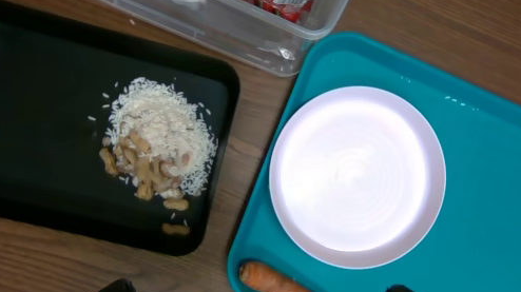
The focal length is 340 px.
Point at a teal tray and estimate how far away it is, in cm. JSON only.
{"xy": [514, 197], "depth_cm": 39.1}
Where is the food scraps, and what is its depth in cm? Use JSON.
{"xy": [157, 154], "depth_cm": 33.8}
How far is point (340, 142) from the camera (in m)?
0.365
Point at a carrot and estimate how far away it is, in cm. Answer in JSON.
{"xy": [290, 290], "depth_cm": 34.4}
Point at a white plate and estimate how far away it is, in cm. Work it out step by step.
Location: (358, 176)
Edge pixels: (357, 86), (357, 268)
Size in pixels = 268 - 86 = 182 px
Real size ≈ 18.8 cm
Distance = focal length × real size / size in pixels = 340 × 18.8 / 182 = 35.1 cm
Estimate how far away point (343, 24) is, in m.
0.368
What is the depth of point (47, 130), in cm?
34.0
